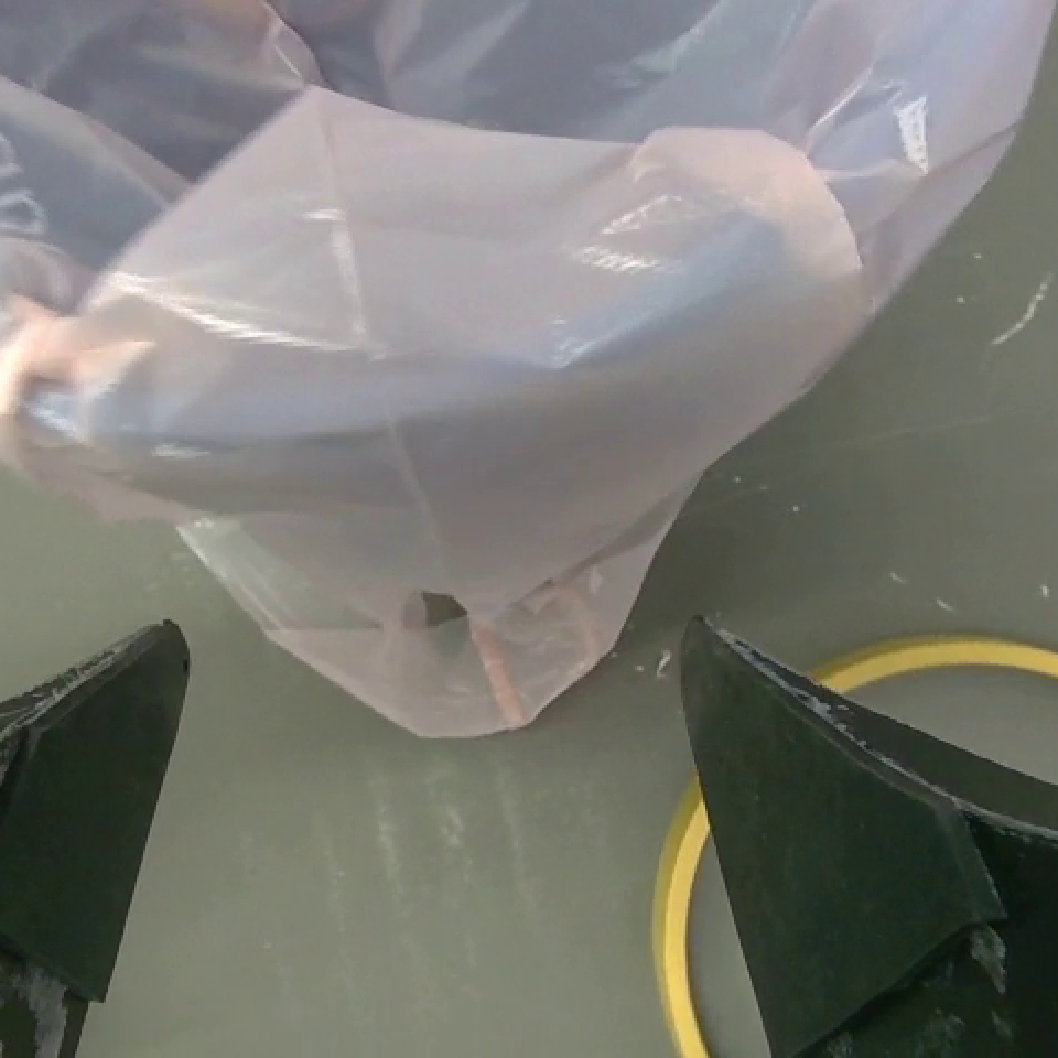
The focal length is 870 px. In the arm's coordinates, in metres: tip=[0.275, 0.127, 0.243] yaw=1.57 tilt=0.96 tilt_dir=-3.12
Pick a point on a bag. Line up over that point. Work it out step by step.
Bag: pixel (395, 296)
Spot straight below the gripper: (453, 632)
Offset right in the picture ~ -0.002 m
Offset up in the picture ~ 0.044 m
Picture right, in the arm's axes = (cos(yaw), sin(yaw)) = (cos(1.57), sin(1.57)) = (0.001, 1.000)
Picture up, in the arm's axes = (-sin(yaw), cos(yaw)) = (-1.000, 0.001)
Move = offset right * picture right + offset up * picture up = -0.002 * (0.001, 1.000) + 0.044 * (-1.000, 0.001) = (-0.044, -0.002) m
Target = tip + move = (0.275, 0.127) + (-0.044, -0.002) = (0.231, 0.125) m
Distance to move = sqrt((-0.044)**2 + (-0.002)**2) = 0.044 m
Lined up before the move (within 0.02 m)? 0.044 >= 0.02, so no
